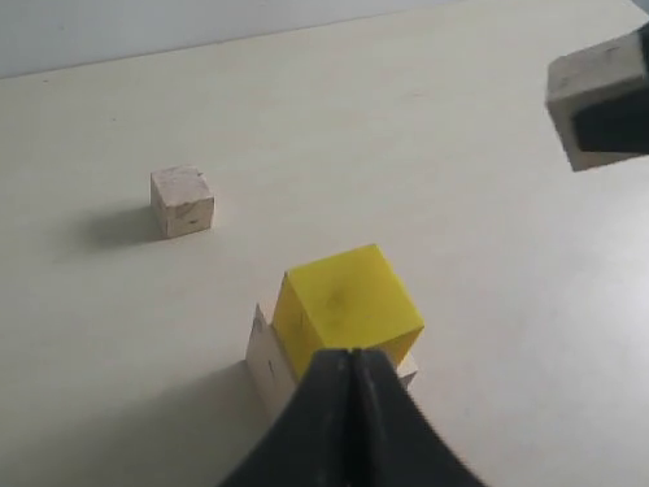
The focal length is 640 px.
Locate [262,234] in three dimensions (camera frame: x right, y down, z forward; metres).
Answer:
(-0.053, -0.008, 0.549)

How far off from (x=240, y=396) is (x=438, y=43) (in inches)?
20.34

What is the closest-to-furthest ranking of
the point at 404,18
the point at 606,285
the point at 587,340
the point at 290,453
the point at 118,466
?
the point at 290,453 → the point at 118,466 → the point at 587,340 → the point at 606,285 → the point at 404,18

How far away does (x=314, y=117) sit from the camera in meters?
0.653

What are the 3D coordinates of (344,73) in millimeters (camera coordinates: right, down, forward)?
(22, -189, 705)

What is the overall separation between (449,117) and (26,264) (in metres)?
0.442

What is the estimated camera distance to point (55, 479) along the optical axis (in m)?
0.406

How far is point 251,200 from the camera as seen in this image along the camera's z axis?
56.9 centimetres

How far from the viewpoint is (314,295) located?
353mm

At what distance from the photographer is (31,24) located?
57.5cm

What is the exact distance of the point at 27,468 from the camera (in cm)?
40.7

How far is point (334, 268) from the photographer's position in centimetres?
36.6

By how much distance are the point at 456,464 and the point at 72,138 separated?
1.840 ft

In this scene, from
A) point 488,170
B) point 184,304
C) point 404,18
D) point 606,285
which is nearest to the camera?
point 184,304

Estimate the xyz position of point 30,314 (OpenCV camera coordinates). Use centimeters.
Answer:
(-20.8, 5.0, 46.7)

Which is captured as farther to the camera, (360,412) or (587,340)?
(587,340)

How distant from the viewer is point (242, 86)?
25.99 inches

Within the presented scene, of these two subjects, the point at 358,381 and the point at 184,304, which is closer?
the point at 358,381

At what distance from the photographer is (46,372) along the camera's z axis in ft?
1.459

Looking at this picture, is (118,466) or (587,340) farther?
(587,340)

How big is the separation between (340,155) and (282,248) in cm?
13.3

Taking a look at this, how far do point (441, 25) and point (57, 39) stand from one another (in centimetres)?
45.5

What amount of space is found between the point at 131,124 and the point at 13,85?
0.112 meters
